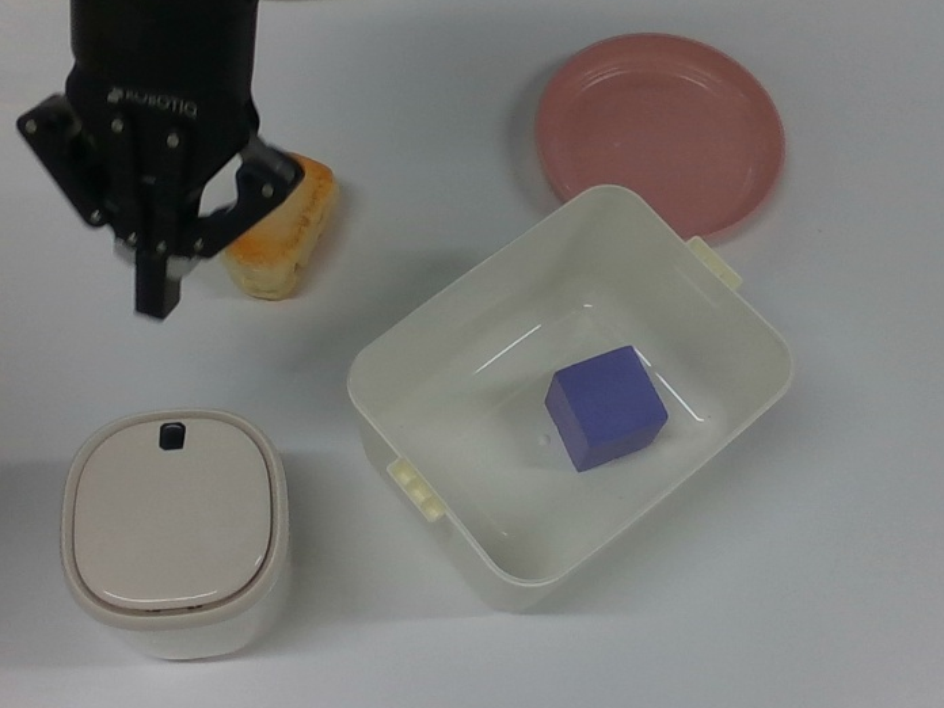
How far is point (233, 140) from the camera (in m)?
0.51
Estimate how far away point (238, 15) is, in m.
0.48
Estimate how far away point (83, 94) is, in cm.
51.4
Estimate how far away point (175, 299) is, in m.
0.57
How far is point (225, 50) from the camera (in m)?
0.48
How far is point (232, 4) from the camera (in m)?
0.47
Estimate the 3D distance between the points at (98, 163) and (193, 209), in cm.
4.8
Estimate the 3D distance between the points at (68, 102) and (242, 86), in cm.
8.4
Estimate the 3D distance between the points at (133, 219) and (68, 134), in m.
0.05
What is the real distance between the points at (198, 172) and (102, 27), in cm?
7.8
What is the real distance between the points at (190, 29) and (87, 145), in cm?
10.8
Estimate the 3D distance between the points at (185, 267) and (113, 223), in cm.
3.9
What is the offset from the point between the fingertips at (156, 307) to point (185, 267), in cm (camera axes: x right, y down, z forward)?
1.6, -1.8, -1.5
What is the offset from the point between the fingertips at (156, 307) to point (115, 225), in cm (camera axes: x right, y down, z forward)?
-1.3, -3.7, -2.8
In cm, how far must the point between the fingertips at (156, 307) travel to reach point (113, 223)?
4.9
